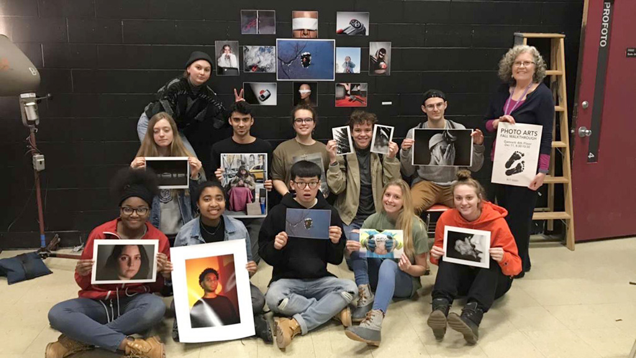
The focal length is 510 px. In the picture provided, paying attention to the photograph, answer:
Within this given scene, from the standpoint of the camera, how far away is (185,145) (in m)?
3.78

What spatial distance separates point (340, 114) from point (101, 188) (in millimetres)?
2031

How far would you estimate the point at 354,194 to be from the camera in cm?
377

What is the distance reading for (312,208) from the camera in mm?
3035

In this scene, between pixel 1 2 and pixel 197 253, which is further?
pixel 1 2

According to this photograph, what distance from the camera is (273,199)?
13.7 feet

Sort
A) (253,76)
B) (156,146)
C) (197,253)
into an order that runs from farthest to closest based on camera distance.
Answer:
(253,76)
(156,146)
(197,253)

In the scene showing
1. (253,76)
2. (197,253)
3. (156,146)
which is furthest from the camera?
(253,76)

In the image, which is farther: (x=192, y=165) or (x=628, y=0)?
(x=628, y=0)

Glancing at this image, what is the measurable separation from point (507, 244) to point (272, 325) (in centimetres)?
145

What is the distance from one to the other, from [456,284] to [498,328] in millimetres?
342

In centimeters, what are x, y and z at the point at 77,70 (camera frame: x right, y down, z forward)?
(-184, -83, 390)

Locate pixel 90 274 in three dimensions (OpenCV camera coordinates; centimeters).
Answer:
(-122, 51, 274)

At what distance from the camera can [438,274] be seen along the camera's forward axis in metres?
3.04

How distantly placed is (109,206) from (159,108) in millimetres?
1049

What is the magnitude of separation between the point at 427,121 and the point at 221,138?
1671 mm

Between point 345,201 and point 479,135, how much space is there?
1080 mm

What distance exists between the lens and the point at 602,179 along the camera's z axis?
4367mm

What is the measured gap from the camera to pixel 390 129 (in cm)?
372

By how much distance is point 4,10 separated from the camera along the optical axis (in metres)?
3.76

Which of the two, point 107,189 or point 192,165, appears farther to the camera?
point 107,189

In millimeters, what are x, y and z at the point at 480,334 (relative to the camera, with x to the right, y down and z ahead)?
(930, 887, 2924)

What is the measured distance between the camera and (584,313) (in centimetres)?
315
